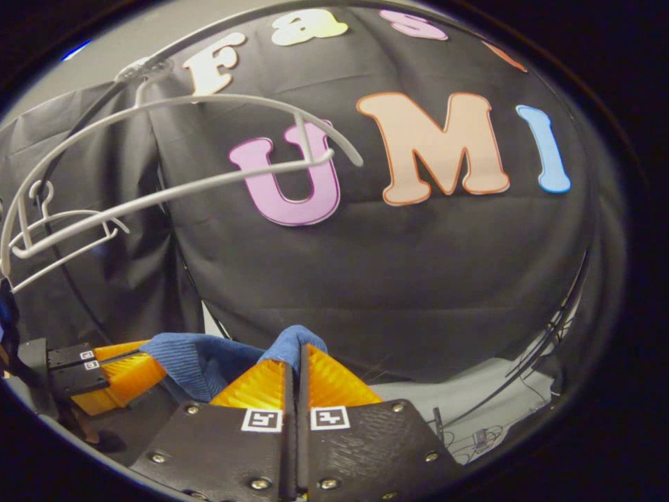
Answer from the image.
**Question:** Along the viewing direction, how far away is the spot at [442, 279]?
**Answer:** 56.0 cm.

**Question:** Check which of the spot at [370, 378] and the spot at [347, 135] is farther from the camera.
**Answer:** The spot at [370, 378].

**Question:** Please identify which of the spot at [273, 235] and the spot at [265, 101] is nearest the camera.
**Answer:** The spot at [265, 101].

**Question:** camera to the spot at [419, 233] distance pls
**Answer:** 52.3 cm.

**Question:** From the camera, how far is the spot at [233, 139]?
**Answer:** 49.6 cm.

